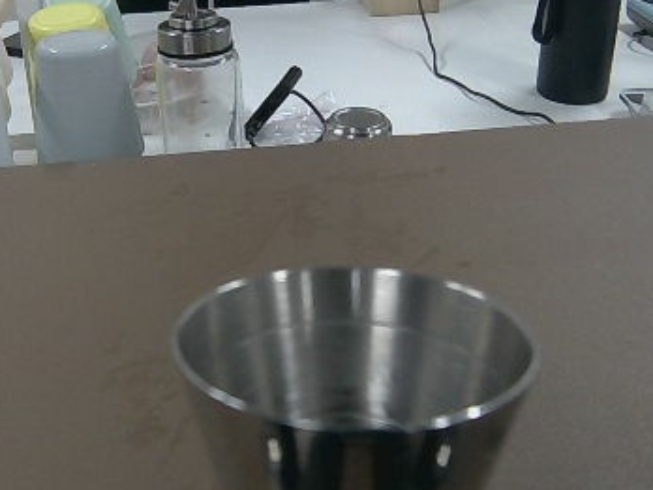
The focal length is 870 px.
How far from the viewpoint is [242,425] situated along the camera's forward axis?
0.598 feet

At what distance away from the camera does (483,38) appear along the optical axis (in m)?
1.064

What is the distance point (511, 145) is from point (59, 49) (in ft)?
0.976

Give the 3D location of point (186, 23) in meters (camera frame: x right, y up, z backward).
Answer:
(-0.093, 0.147, -0.567)

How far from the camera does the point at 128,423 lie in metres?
0.341

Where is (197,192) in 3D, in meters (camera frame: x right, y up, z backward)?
(-0.074, 0.030, -0.500)

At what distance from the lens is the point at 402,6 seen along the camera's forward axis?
3.741ft

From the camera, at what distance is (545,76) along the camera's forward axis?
0.887 m

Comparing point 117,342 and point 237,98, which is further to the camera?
point 237,98

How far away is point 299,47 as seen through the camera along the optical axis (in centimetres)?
104.2

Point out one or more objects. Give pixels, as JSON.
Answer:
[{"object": "steel measuring cup", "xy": [351, 410]}]

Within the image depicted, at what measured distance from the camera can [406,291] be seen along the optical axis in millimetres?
239

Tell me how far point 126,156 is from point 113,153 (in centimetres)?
1.1

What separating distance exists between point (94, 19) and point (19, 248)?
23.3 cm

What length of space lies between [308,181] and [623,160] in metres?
0.191

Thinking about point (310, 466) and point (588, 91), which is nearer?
point (310, 466)

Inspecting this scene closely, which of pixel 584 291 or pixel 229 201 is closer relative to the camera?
pixel 584 291

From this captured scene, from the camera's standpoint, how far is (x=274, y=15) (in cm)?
115.1
